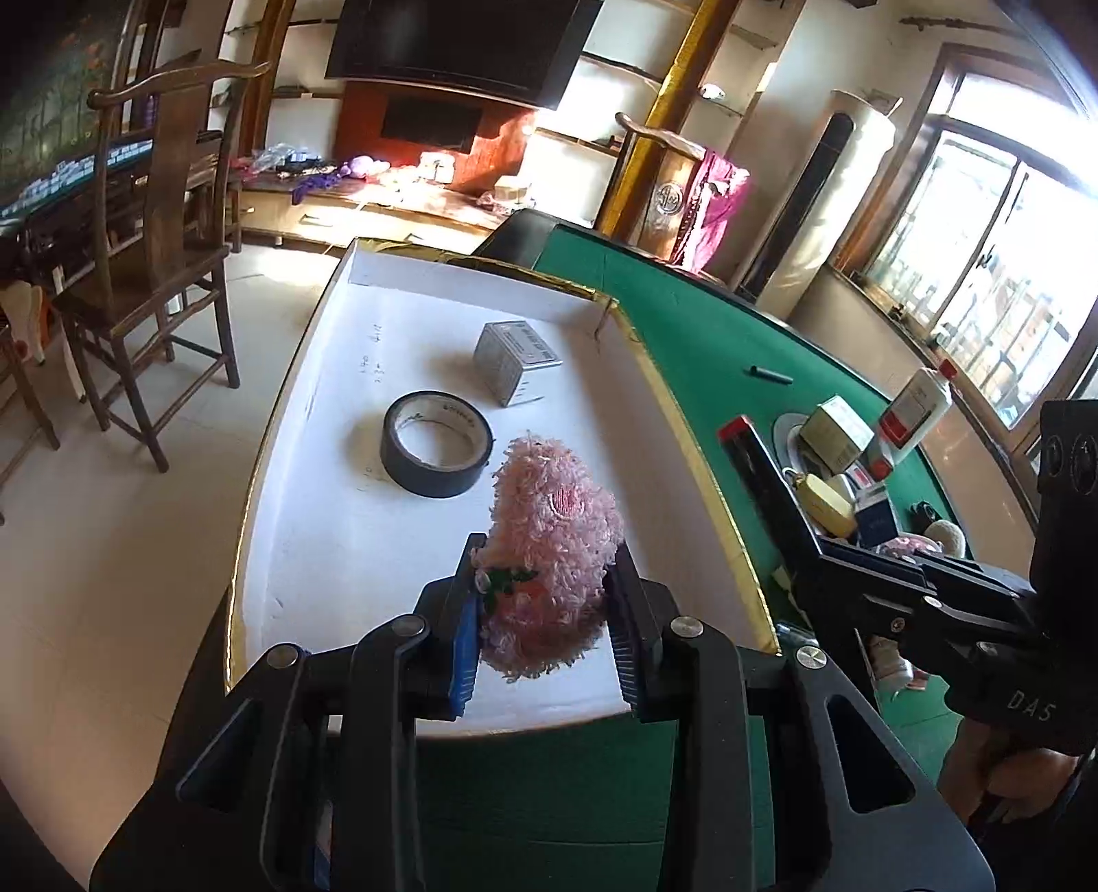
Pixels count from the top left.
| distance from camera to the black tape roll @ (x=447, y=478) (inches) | 7.6 |
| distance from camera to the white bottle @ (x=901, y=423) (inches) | 17.7 |
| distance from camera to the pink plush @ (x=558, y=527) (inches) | 3.6 |
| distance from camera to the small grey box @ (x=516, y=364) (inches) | 9.7 |
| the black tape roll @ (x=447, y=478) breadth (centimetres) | 5.5 |
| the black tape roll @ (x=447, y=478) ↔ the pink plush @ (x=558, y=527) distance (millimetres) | 113 |
